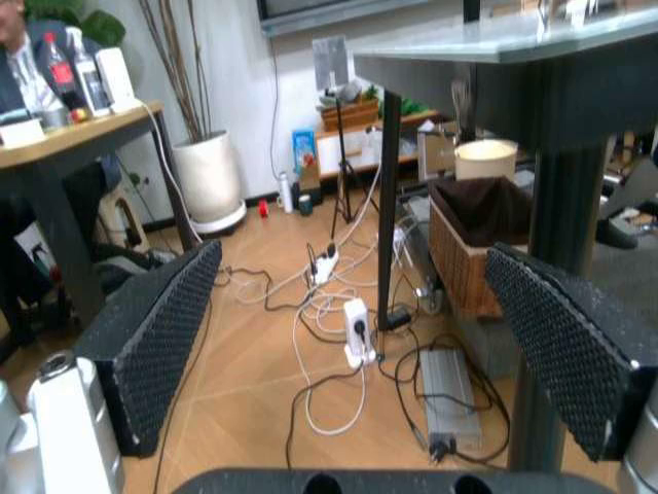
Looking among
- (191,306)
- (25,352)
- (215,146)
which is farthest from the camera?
(215,146)

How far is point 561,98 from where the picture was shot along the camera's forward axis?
18.3 centimetres

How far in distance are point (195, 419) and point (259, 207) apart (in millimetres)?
1457

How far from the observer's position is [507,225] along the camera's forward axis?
1.276 m

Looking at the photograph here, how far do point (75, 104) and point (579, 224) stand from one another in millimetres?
1693

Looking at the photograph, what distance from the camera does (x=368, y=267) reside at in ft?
5.539

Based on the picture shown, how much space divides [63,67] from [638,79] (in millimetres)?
1684

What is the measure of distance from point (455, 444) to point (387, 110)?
2.225ft

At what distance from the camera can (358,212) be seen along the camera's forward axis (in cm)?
220.6

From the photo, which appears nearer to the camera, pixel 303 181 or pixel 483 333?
pixel 483 333

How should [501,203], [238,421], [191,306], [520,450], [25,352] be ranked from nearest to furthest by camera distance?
[191,306] < [520,450] < [238,421] < [501,203] < [25,352]

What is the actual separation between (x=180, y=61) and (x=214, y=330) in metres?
1.398

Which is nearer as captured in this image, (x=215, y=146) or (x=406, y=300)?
(x=406, y=300)

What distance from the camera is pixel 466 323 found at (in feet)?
3.823

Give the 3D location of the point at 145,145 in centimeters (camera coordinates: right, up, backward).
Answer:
(-139.0, 57.3, -251.8)

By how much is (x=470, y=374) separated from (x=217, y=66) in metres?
2.224

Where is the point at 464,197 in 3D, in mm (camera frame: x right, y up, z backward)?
(534, 147, -1322)

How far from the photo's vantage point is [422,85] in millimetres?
356

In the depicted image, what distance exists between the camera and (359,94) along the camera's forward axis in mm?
2270

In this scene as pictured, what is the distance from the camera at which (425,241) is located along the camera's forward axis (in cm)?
142.7

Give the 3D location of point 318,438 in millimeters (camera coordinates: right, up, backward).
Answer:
(-32, -427, -989)

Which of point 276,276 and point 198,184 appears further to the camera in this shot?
point 198,184

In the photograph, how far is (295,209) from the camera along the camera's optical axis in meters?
2.465
